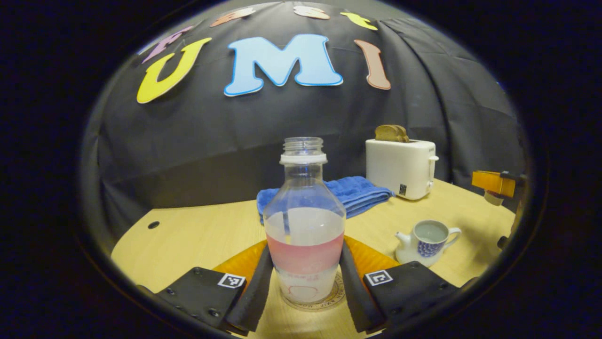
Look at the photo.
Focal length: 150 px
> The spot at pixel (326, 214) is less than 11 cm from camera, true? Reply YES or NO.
YES
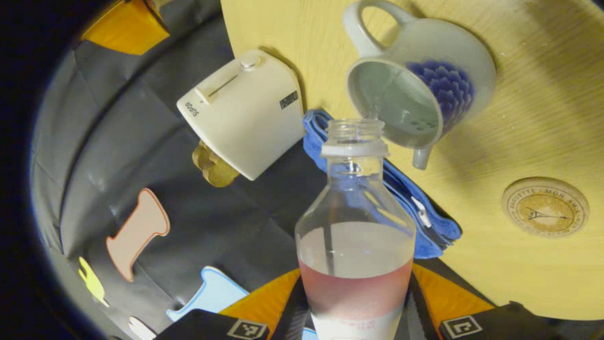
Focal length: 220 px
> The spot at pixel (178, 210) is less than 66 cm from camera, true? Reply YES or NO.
YES
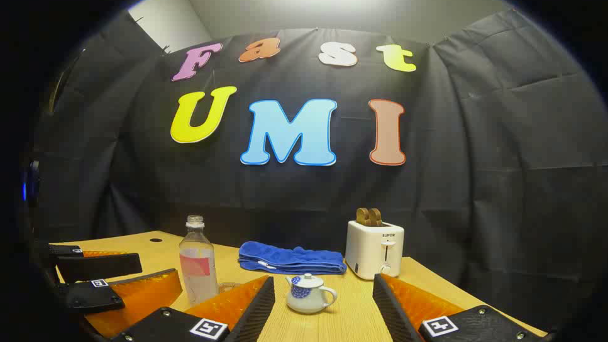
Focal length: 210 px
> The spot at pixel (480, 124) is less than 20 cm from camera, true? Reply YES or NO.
NO
